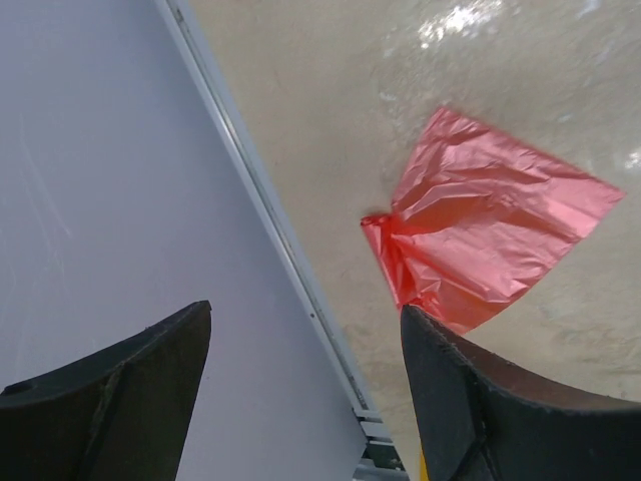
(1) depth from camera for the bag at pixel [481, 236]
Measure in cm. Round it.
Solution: 25 centimeters
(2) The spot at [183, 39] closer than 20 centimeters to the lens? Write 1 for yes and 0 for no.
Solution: 0
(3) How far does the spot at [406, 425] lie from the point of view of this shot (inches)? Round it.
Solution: 15 inches
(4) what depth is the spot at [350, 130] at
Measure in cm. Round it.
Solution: 26 centimeters
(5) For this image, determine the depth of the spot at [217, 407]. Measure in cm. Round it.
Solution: 31 centimeters
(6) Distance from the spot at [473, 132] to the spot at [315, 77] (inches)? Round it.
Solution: 4 inches
